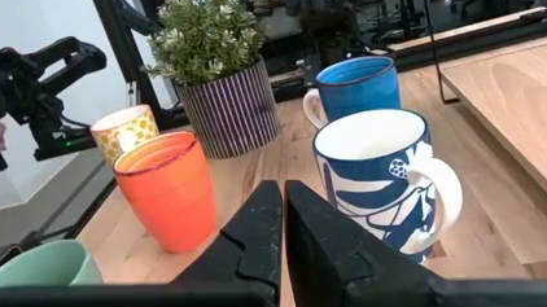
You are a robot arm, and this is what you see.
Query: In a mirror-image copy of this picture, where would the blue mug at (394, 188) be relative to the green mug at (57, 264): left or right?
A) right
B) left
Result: B
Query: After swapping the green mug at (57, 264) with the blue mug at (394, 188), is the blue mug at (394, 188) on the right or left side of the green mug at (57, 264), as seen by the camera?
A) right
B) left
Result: B
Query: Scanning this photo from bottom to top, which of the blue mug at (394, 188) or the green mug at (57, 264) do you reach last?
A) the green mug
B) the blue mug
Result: B
